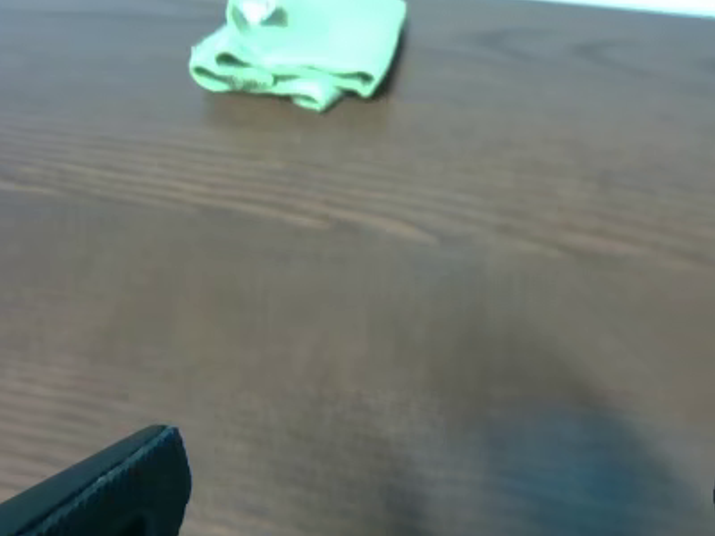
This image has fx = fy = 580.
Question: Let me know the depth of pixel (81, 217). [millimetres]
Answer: 349 mm

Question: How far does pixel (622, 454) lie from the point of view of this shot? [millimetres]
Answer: 228 mm

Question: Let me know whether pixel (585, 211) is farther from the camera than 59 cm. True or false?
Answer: False

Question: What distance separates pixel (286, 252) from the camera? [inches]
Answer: 12.6 in

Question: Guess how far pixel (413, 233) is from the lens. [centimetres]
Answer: 32.5 cm

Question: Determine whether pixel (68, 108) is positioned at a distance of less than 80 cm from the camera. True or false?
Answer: True

